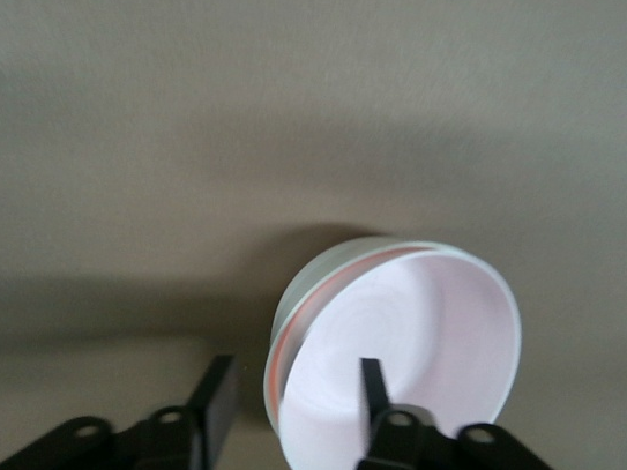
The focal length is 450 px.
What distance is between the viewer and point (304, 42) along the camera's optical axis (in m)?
0.18

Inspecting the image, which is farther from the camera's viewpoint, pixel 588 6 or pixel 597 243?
pixel 597 243

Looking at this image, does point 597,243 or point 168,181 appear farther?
point 597,243

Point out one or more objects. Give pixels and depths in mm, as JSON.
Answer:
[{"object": "white bowl", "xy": [323, 273], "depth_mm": 179}]

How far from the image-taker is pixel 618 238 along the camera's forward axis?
25.1 cm

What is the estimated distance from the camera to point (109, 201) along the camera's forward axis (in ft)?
0.60

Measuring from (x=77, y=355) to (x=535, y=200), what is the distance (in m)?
0.23

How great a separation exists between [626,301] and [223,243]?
0.24 metres

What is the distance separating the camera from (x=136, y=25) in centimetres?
16.8

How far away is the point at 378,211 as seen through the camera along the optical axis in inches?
8.39

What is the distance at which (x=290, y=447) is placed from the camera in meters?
0.18

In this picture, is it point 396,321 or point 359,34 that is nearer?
point 359,34

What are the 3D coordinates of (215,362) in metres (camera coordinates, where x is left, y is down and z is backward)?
(0.035, 0.045, -0.161)

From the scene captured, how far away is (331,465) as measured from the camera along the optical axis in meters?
0.20

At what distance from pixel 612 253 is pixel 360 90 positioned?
179 millimetres

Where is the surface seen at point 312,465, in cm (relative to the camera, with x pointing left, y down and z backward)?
(0.0, 9.8, -19.0)

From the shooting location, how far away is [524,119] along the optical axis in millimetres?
215

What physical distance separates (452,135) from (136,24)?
14.3 cm
